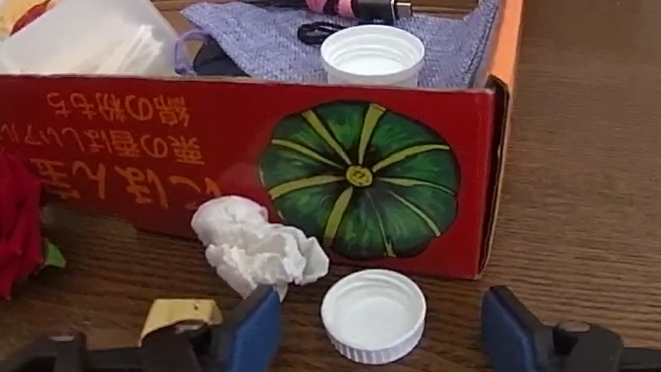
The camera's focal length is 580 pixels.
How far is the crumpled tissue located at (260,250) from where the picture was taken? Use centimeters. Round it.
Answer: 17
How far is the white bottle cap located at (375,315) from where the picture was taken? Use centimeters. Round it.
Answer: 17
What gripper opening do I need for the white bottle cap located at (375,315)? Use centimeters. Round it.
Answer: 3
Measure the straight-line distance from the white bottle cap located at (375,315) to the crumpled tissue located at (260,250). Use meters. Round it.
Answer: 0.04
